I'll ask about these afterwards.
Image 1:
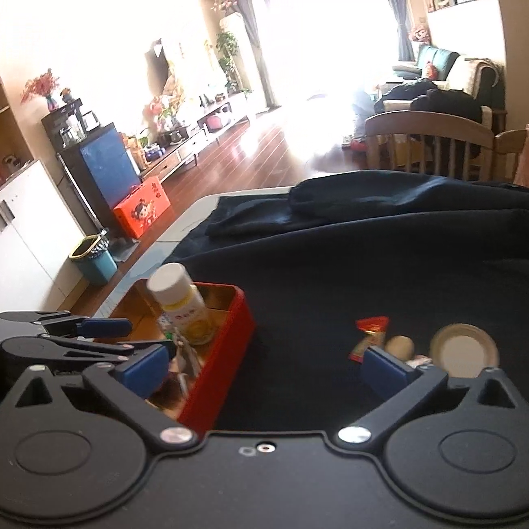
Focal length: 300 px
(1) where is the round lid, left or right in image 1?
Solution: left
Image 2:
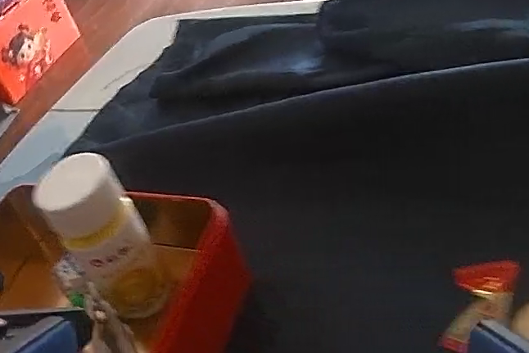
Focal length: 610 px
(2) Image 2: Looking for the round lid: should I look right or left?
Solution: left
